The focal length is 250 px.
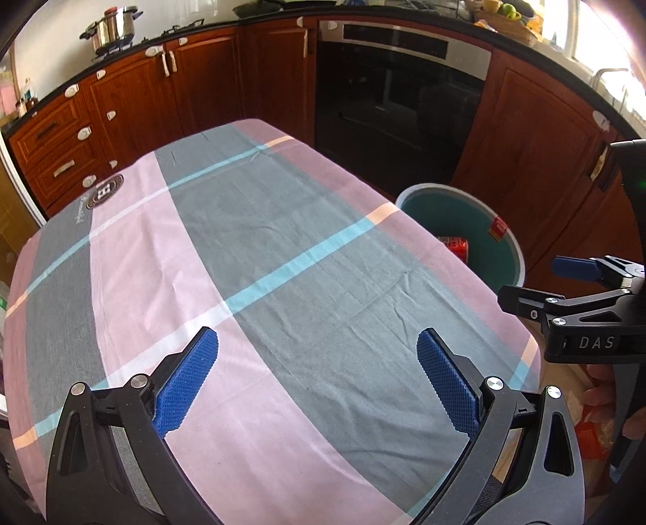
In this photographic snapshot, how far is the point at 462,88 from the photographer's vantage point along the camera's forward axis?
1.408 feet

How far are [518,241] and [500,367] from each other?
609 millimetres

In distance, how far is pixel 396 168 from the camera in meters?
0.775

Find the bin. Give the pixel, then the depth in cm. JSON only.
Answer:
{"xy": [513, 238], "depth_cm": 31.5}

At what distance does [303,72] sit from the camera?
76.8 centimetres

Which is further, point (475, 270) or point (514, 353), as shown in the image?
point (475, 270)

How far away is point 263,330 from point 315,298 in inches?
1.86

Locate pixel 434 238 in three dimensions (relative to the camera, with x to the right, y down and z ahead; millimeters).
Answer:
(121, -24, 232)

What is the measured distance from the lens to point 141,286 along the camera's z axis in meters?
0.189

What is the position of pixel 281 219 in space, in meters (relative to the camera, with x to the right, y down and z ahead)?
(-0.033, -0.042, 0.241)

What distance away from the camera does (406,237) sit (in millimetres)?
231

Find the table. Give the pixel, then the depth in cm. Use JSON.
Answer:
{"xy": [283, 250], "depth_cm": 21.7}

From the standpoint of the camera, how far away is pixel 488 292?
193 millimetres

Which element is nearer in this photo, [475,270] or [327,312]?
[327,312]

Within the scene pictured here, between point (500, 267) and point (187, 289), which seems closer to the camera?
point (187, 289)

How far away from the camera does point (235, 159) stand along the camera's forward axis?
31.7 cm

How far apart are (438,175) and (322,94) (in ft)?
1.742

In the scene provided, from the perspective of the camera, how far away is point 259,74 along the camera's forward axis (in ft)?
3.084

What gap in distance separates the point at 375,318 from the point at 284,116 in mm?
1138
